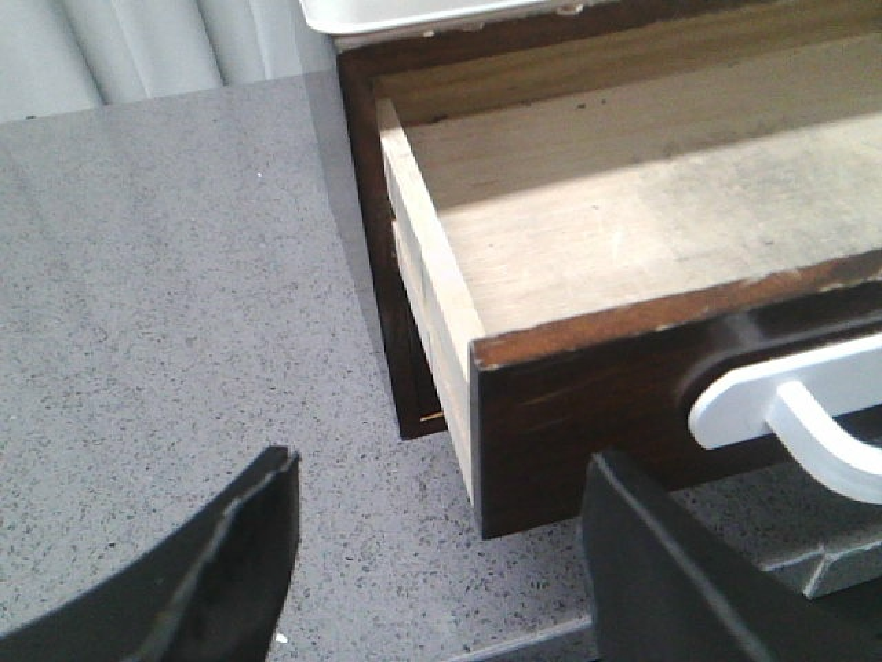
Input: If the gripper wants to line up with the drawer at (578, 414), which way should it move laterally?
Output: right
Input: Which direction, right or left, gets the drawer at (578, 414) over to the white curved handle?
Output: right
